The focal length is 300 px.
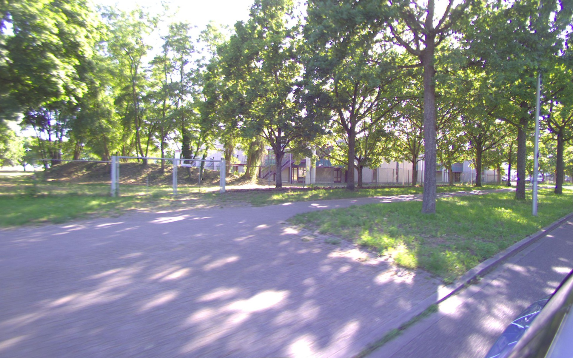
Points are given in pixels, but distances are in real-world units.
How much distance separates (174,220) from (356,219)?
5.02 m

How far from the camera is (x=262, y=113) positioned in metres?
15.0

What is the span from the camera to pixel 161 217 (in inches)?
331

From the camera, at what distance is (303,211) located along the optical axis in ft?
31.3

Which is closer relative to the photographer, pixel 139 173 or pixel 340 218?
pixel 340 218

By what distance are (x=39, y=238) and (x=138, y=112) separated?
27508mm

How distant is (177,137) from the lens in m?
35.2

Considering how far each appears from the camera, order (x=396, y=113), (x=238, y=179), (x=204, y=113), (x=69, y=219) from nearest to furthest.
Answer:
(x=69, y=219) → (x=204, y=113) → (x=396, y=113) → (x=238, y=179)

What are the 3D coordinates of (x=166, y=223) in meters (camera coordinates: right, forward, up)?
(-2.92, 7.48, -1.17)

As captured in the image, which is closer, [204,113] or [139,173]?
[204,113]

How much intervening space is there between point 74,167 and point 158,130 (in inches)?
356

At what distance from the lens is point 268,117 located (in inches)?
535

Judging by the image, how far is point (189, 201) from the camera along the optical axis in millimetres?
11808

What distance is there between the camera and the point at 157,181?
28.6 meters

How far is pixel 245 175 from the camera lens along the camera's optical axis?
35.5 m

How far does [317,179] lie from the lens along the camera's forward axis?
168ft

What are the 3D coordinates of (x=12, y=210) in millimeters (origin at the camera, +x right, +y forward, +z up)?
(-7947, 8720, -980)

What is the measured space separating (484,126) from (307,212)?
31937 millimetres

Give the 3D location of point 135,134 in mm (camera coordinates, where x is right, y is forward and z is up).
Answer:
(-15670, 31431, 4232)

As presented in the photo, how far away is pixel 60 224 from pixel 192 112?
67.0 feet

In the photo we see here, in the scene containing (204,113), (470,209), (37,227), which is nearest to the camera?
(37,227)

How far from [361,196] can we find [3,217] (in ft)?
46.0

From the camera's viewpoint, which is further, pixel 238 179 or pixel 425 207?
pixel 238 179
